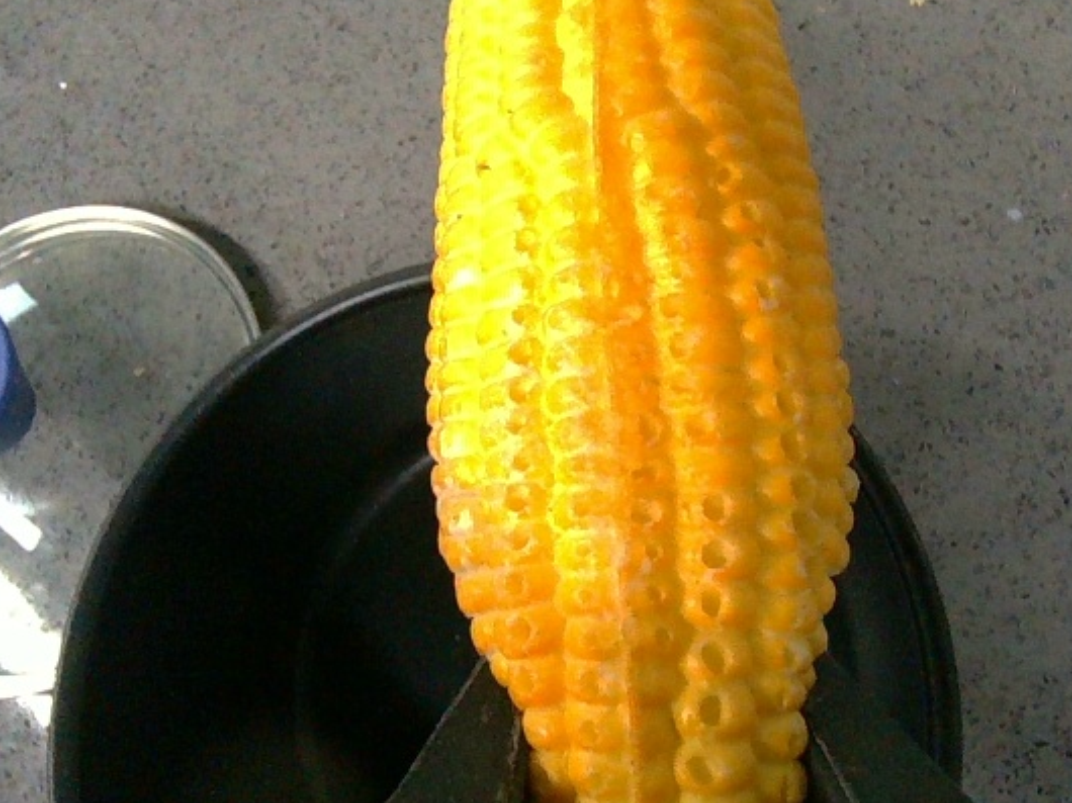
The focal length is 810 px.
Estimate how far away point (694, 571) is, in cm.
7.1
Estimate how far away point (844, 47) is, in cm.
25.7
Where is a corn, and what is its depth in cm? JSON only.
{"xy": [640, 409], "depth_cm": 7.3}
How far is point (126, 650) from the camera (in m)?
0.17
